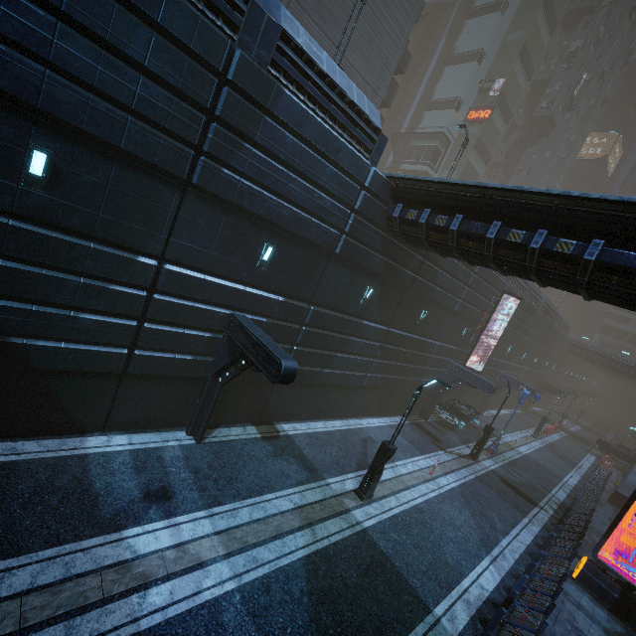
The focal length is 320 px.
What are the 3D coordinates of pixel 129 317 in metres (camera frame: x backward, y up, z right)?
(-9.37, 0.01, -5.55)

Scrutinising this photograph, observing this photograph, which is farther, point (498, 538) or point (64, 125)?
point (498, 538)

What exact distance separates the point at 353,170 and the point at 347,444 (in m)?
12.5

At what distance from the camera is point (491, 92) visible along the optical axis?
41344 mm

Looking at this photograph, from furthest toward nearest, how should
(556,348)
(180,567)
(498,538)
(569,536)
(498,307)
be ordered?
(556,348), (498,307), (569,536), (498,538), (180,567)

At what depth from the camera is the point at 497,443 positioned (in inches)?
905

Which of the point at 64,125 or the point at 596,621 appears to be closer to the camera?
the point at 64,125

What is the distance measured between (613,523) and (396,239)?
14712 mm

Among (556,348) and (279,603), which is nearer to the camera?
(279,603)

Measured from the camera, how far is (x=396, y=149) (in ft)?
156

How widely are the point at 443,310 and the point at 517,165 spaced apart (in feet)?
162

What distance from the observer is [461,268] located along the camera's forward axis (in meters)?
19.4

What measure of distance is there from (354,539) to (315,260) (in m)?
9.89

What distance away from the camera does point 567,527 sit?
54.3ft

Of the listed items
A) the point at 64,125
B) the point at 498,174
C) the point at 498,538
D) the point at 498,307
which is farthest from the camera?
the point at 498,174

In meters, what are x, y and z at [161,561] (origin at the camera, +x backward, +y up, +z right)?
(-7.41, -5.68, -3.65)

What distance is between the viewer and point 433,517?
13328 mm

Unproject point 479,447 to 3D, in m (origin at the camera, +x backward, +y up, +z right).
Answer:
(-20.56, -8.39, 10.44)

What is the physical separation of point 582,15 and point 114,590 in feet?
277

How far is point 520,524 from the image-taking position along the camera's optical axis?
15.7 m

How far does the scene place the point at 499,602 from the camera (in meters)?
10.5

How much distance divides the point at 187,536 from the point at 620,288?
42.7 ft

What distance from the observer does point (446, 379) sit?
23219 millimetres
